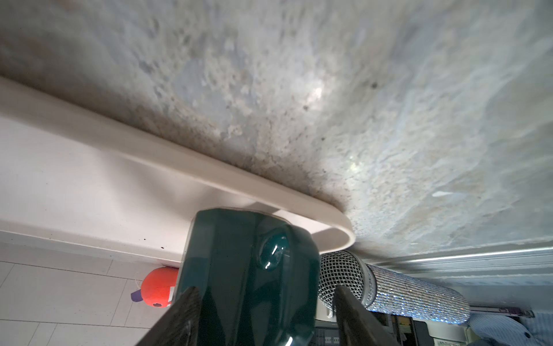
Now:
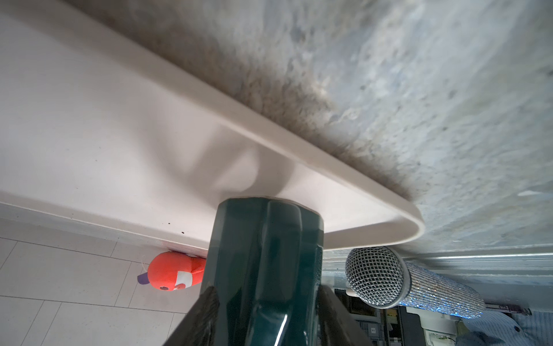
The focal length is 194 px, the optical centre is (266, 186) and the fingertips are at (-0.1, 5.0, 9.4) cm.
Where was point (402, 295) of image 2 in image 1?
[363, 301]
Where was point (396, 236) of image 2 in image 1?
[338, 242]
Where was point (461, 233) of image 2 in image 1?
[412, 235]
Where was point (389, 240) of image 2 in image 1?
[335, 246]
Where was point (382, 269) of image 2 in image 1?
[342, 276]
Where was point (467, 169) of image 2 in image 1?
[370, 174]
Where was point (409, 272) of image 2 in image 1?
[374, 277]
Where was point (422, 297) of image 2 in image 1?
[392, 302]
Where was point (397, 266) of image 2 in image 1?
[357, 272]
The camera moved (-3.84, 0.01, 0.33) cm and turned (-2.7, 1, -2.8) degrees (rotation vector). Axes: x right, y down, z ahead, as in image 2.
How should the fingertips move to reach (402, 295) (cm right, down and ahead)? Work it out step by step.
Same point in image 1: (363, 301)
Lens distortion: small
Without the rotation = (363, 301) rotated by (2.7, -1, 2.8) degrees = (351, 292)
Disparity in x = 351 − 402 = -51 px
Pixels from centre = 351 − 266 = 85 px
Depth = (focal length × move right − pixels from centre × move ahead) / disparity = (194 × (-3.84) − 85 × 0.33) / (-51) = (-744.96 − 28.05) / (-51) = -773.01 / (-51) = 15.2 cm
Right of the camera ≈ 10.7 cm
Down from the camera ≈ 7.9 cm
From the fingertips = (right, down, depth) − fingertips = (10.7, 7.9, 15.2) − (-0.1, 5.0, 9.4) = (10.8, 2.9, 5.8) cm
Is that point where the fingertips would close? no
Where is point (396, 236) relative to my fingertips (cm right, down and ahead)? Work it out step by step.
Same point in image 1: (338, 242)
Lens distortion: small
Without the rotation = (338, 242) rotated by (2.7, -1, 2.8) degrees = (331, 235)
Disparity in x = 331 − 396 = -65 px
Pixels from centre = 331 − 266 = 65 px
Depth = (focal length × move right − pixels from centre × move ahead) / disparity = (194 × (-3.84) − 65 × 0.33) / (-65) = (-744.96 − 21.45) / (-65) = -766.41 / (-65) = 11.8 cm
Right of the camera ≈ 7.9 cm
Down from the camera ≈ 2.8 cm
From the fingertips = (right, down, depth) − fingertips = (7.9, 2.8, 11.8) − (-0.1, 5.0, 9.4) = (8.0, -2.2, 2.4) cm
Is that point where the fingertips would close? no
